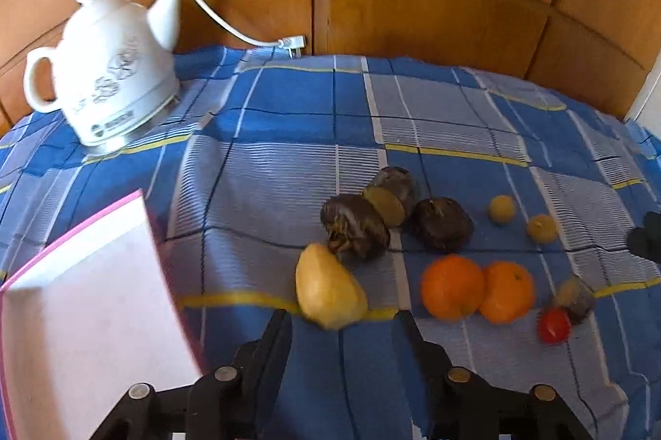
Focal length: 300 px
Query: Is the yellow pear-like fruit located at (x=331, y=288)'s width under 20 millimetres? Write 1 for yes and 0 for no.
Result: 0
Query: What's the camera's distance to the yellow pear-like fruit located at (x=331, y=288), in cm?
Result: It's 15.9 centimetres away.
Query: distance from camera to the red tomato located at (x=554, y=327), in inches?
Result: 6.3 inches.
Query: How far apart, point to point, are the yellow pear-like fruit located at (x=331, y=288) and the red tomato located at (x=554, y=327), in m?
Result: approx 0.156 metres
